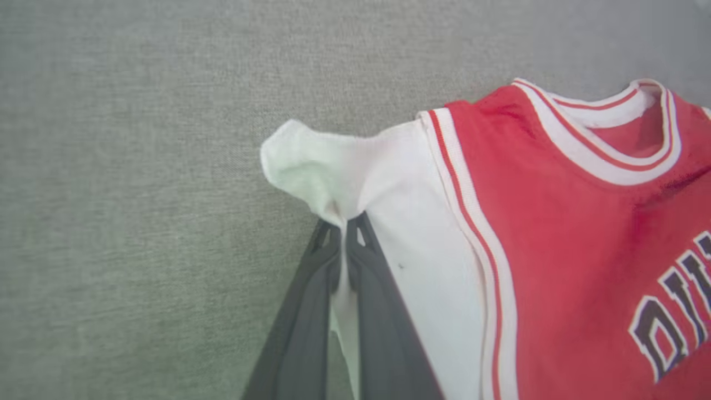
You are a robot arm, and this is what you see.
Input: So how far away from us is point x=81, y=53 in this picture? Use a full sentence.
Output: The estimated depth of point x=81, y=53 from the camera is 0.129 meters.
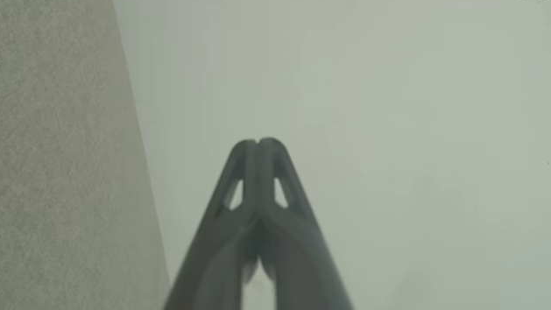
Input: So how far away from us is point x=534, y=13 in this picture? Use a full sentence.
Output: The estimated depth of point x=534, y=13 from the camera is 0.558 meters.
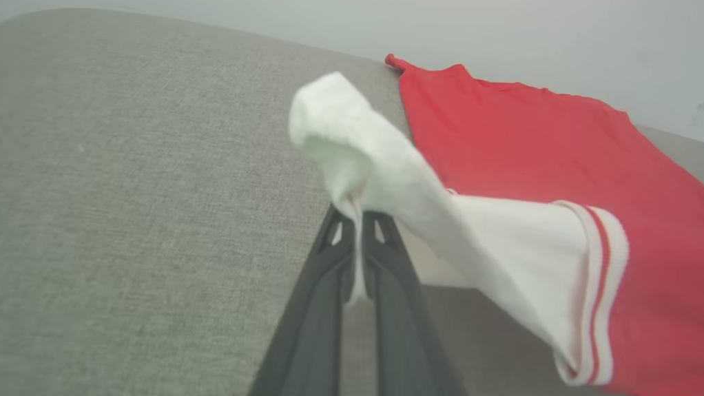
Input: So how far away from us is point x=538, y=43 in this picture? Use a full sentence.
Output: The estimated depth of point x=538, y=43 from the camera is 0.544 meters.
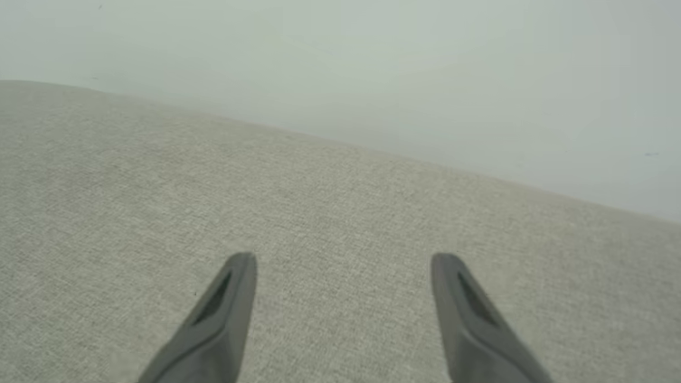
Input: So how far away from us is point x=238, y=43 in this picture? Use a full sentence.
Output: The estimated depth of point x=238, y=43 from the camera is 0.550 meters.
